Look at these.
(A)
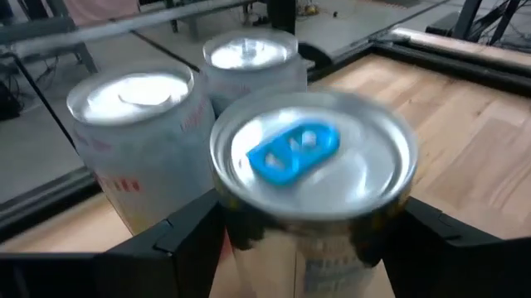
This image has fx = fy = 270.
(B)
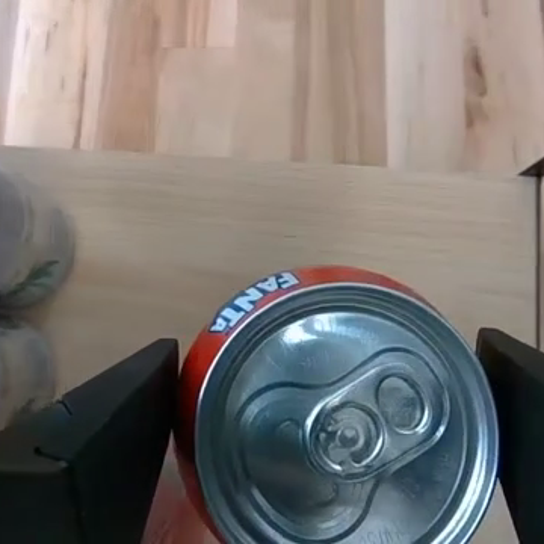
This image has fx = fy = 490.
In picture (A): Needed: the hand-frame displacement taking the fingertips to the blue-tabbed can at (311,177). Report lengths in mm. Right 2 mm; up 24 mm; back 30 mm.
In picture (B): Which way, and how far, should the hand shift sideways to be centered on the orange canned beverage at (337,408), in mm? Right 5 mm.
